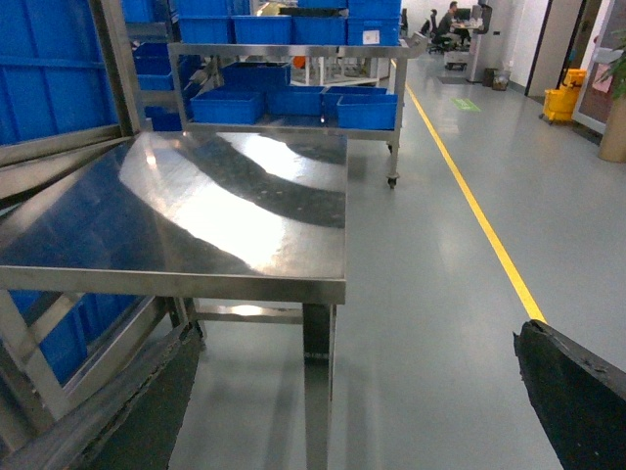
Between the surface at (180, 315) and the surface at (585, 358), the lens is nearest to the surface at (585, 358).
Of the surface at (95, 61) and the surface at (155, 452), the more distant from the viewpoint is the surface at (95, 61).
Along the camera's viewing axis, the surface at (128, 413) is 6.8 cm out.
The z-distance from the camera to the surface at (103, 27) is 87.4 cm.
